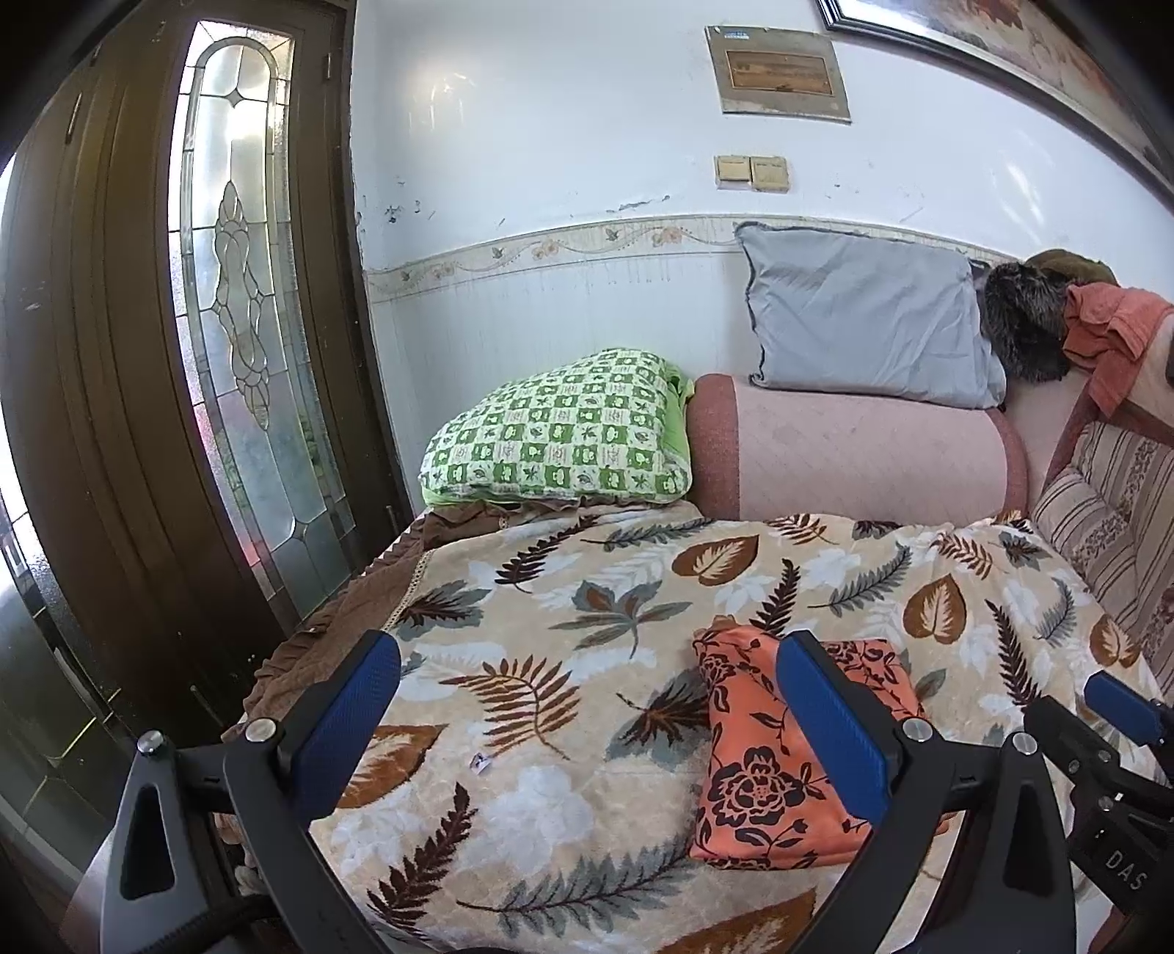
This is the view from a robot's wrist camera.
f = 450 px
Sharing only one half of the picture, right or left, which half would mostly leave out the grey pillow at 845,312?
left
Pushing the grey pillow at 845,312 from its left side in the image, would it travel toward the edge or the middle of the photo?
the edge
